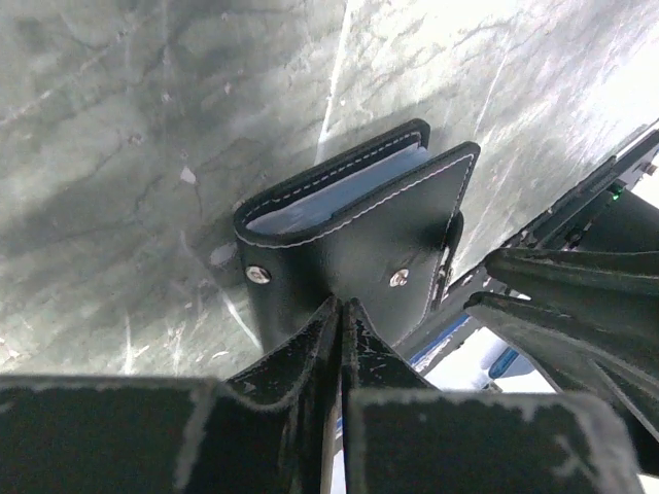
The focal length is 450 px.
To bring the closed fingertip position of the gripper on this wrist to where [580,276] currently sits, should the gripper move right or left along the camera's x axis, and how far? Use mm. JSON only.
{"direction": "right", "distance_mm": 70}

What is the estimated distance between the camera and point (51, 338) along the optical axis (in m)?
0.105

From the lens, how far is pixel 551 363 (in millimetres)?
140

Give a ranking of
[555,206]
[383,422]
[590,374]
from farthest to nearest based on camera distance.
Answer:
[555,206] > [590,374] > [383,422]

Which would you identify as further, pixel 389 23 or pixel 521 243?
pixel 521 243

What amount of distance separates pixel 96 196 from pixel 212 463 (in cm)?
6.9

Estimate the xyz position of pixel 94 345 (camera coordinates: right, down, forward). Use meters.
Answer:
(-0.059, 0.025, 0.115)

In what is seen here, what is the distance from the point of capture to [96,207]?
0.299 feet

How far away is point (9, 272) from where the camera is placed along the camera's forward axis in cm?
8.9

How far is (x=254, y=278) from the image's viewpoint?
4.75 inches

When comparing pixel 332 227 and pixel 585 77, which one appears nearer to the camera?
pixel 332 227

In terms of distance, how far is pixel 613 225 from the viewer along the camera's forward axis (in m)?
0.325

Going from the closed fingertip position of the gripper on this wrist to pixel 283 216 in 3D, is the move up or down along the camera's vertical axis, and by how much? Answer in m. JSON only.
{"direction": "up", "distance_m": 0.026}

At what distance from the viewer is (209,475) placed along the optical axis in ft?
0.121

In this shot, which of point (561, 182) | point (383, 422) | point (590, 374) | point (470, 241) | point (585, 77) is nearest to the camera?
point (383, 422)

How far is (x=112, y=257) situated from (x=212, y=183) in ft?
0.089

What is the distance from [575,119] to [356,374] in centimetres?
21.3

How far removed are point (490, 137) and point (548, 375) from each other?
9.5 cm

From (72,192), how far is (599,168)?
34.9 cm

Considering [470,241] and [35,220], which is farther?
[470,241]

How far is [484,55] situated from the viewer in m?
0.140

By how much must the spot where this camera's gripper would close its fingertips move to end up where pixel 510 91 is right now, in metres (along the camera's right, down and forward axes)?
(0.065, -0.078, 0.016)

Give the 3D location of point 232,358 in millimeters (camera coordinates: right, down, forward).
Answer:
(-34, 40, 160)

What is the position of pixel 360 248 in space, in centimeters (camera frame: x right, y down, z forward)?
(0.9, 0.0, 12.8)

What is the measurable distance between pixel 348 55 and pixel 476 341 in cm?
36.4

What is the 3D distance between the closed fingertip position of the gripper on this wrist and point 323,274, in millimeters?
28

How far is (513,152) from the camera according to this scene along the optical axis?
0.665 feet
